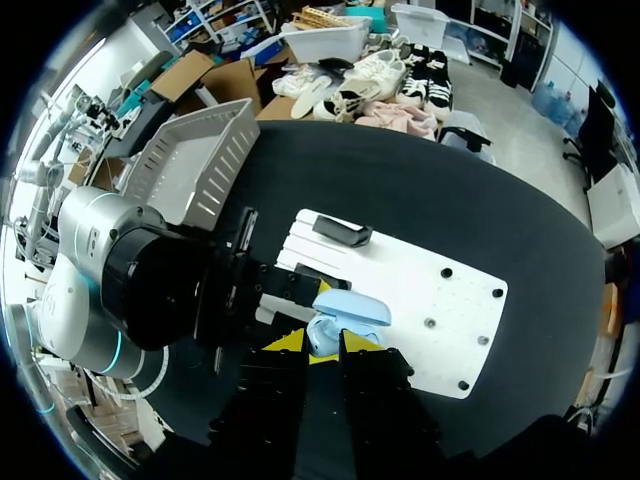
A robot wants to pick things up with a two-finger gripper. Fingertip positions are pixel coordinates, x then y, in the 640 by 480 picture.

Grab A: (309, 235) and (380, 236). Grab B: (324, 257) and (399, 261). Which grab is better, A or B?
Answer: A

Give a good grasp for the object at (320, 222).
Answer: [[336, 253], [349, 220]]

